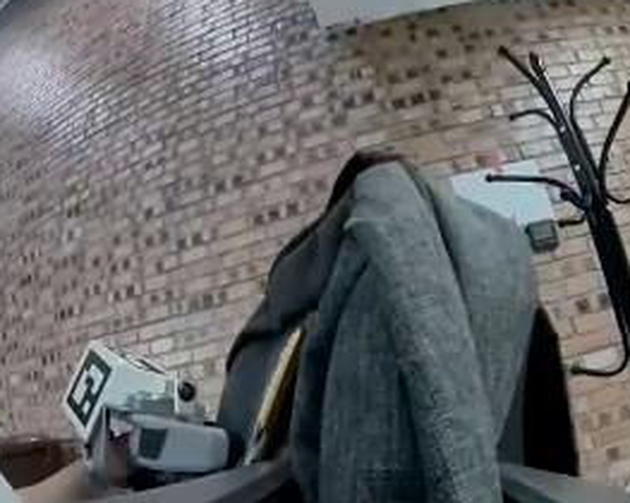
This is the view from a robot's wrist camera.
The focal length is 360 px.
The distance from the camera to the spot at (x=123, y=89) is 179.3 centimetres.
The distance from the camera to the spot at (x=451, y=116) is 116.7 centimetres.
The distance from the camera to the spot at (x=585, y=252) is 91.0 centimetres.
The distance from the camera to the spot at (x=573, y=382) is 84.0 centimetres.
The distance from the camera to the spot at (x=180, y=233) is 142.6 centimetres.
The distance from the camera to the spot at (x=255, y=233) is 130.9 centimetres.
